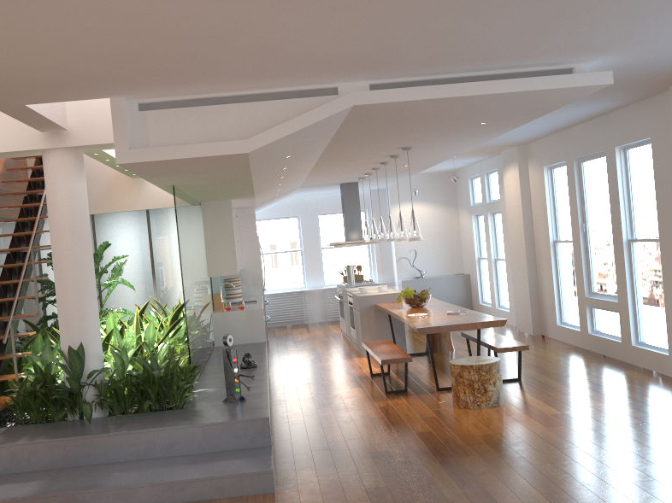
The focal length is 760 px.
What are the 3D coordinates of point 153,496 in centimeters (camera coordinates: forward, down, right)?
(493, 161, -120)

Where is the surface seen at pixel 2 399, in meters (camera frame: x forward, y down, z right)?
(6.35, 1.26, -2.84)

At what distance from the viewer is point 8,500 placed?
15.9 ft

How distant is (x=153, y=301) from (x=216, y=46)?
6946 mm

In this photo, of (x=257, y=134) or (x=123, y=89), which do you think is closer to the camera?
(x=123, y=89)

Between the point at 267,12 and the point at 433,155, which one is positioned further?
the point at 433,155

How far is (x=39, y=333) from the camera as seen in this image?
722 centimetres

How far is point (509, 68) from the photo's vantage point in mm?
5332

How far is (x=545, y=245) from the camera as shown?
10472 mm

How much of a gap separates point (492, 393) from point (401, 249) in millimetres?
7934

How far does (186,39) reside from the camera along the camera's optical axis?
149 inches

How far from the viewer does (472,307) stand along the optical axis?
1439cm

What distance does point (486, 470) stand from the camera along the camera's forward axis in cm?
513

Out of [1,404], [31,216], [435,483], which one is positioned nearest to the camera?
[435,483]

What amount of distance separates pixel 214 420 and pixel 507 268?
7547mm

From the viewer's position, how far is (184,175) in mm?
6146

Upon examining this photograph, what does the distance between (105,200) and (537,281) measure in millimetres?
6142

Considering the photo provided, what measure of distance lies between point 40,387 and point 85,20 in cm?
375

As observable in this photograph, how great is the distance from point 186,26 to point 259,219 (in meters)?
11.6

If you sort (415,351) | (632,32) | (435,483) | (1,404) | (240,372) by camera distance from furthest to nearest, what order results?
(415,351), (240,372), (1,404), (435,483), (632,32)

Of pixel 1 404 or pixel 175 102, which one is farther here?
pixel 1 404

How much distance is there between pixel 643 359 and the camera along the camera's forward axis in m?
8.03

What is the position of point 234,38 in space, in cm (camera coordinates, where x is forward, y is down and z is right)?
(384, -109, -52)
